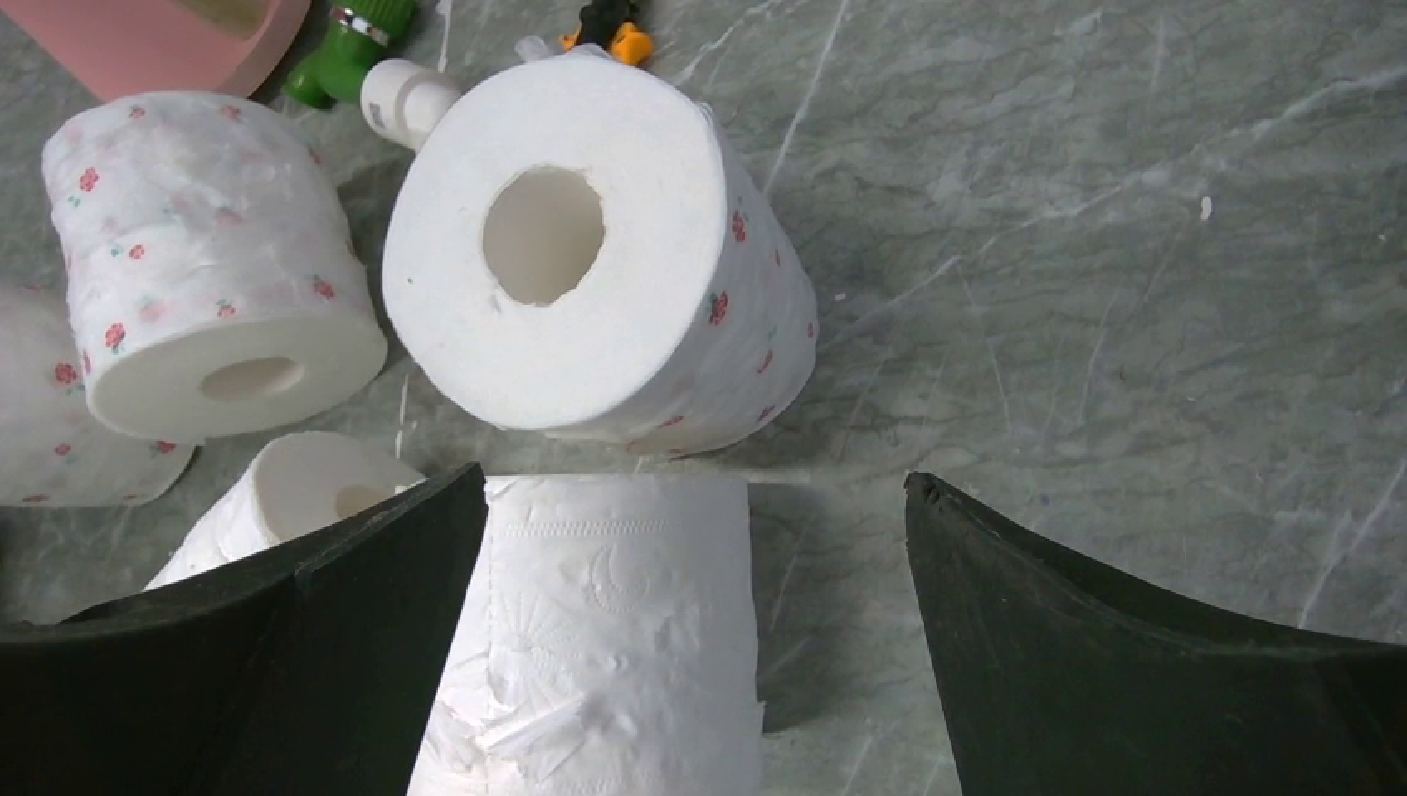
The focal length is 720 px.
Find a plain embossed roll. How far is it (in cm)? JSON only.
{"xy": [598, 692], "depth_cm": 19.0}
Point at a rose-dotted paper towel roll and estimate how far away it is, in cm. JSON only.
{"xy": [226, 332], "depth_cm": 27.3}
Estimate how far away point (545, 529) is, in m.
0.194
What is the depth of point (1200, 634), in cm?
6.8
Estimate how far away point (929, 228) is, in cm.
27.9
